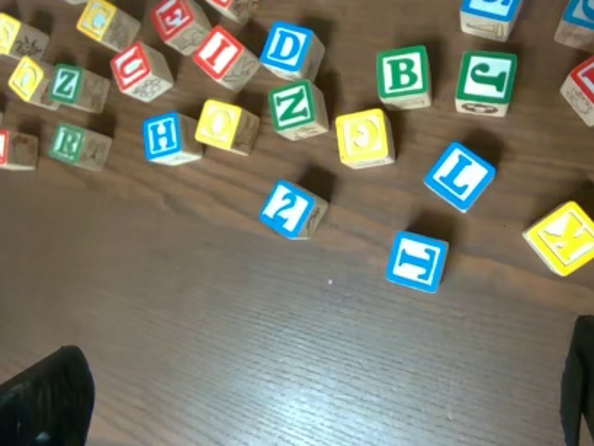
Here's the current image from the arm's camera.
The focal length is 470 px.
<question>Suppose something hits the yellow cube at pixel (365, 128) on the side opposite the blue-lettered cube at pixel (461, 173). Does the yellow cube at pixel (365, 128) move left or right in the image?
(A) left
(B) right</question>
<answer>(B) right</answer>
<question>Rotate the picture so its left edge becomes the top. Is the blue-lettered cube at pixel (461, 173) now above or below the yellow cube at pixel (365, 128)?
(A) below
(B) above</question>
<answer>(A) below</answer>
